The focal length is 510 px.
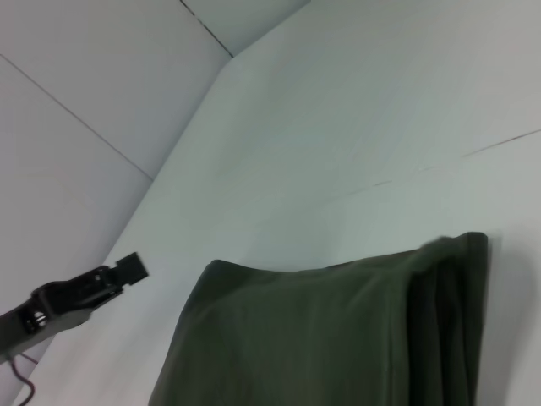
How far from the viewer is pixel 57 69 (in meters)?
0.915

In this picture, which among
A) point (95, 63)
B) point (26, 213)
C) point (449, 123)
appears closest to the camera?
point (449, 123)

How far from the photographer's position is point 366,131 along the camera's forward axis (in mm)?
522

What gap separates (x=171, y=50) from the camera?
1103 millimetres

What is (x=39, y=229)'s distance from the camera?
846 millimetres

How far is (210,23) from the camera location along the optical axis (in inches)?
44.97

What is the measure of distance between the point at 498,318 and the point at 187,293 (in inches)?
14.40

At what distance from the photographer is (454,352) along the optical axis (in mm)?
287

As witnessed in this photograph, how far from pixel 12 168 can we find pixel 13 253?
136mm

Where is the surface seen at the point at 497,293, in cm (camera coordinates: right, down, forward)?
(12.6, 5.0, 29.2)

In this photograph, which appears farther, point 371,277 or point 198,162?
point 198,162

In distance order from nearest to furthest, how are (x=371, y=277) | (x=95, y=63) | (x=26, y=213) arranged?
(x=371, y=277) → (x=26, y=213) → (x=95, y=63)

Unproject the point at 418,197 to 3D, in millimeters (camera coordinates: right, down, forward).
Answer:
(110, -6, 396)

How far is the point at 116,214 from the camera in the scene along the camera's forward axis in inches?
37.30

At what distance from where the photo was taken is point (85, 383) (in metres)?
0.611

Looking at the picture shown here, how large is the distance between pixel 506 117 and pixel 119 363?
1.532 ft

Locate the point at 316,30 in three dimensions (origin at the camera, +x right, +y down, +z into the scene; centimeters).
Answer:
(7.0, -29.4, 86.7)

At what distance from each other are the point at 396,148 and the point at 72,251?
0.628 metres

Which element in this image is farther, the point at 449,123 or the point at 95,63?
the point at 95,63

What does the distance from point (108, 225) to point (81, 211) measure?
0.055m

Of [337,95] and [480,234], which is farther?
[337,95]

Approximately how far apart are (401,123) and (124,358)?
1.287ft

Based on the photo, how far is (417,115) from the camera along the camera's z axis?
0.474 metres
